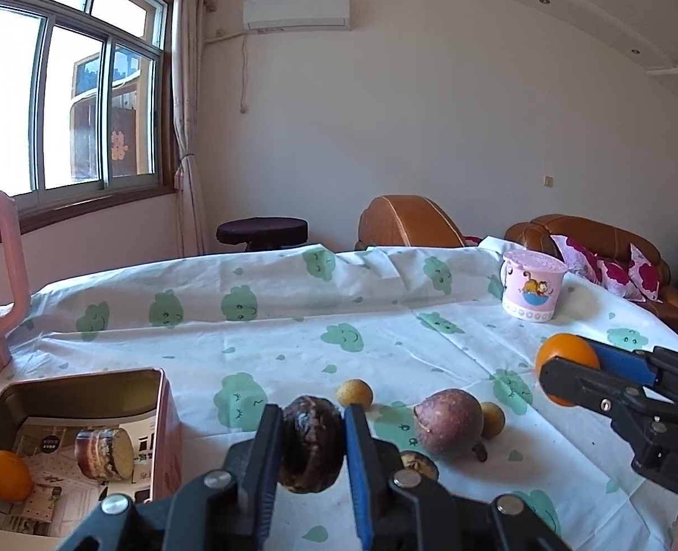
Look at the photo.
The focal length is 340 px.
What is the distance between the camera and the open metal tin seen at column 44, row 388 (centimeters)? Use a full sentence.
The range from the camera to the open metal tin seen at column 44, row 388 is 17.7 cm.
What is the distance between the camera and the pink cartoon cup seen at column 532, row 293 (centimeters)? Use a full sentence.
The range from the camera to the pink cartoon cup seen at column 532, row 293 is 42.5 cm.
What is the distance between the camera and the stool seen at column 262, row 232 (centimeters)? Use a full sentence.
The range from the camera to the stool seen at column 262, row 232 is 202.2 cm.
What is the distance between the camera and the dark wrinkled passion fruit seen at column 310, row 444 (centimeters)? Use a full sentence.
The range from the camera to the dark wrinkled passion fruit seen at column 310, row 444 is 10.0 cm.
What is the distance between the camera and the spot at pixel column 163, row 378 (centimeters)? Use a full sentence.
The range from the camera to the spot at pixel column 163, row 378 is 19.6 cm.
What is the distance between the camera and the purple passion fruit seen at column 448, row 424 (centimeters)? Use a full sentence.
The range from the camera to the purple passion fruit seen at column 448, row 424 is 18.6 cm.
